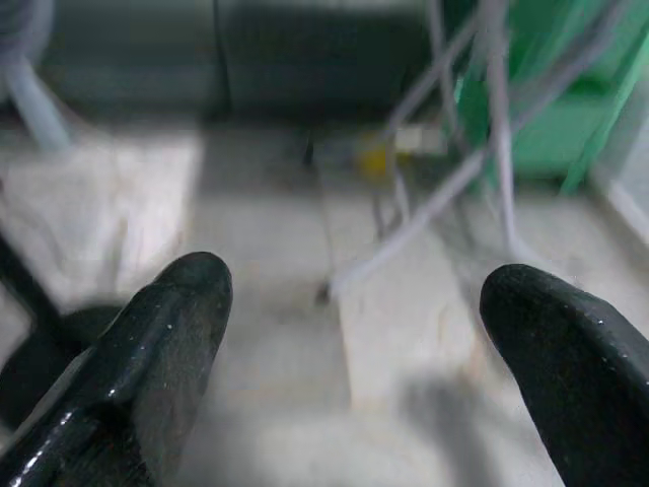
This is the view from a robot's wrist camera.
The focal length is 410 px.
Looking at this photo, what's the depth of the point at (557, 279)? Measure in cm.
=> 8.5 cm
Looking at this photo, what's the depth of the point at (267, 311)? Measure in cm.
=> 87.1 cm
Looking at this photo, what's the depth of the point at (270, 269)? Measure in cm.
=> 94.0 cm
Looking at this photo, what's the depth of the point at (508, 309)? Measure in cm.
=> 9.0 cm
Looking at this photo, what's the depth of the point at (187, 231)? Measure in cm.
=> 98.7 cm
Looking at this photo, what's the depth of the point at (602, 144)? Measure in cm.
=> 110.3 cm
